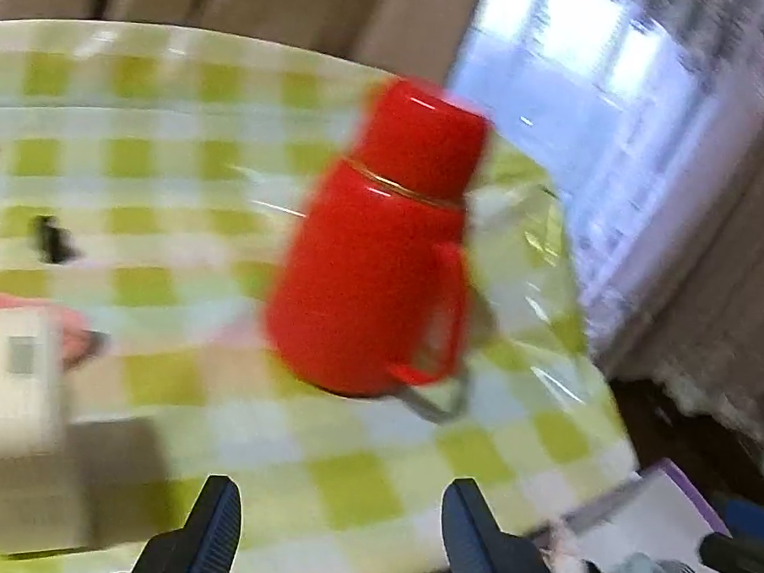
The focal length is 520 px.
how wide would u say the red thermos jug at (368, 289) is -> 112 mm
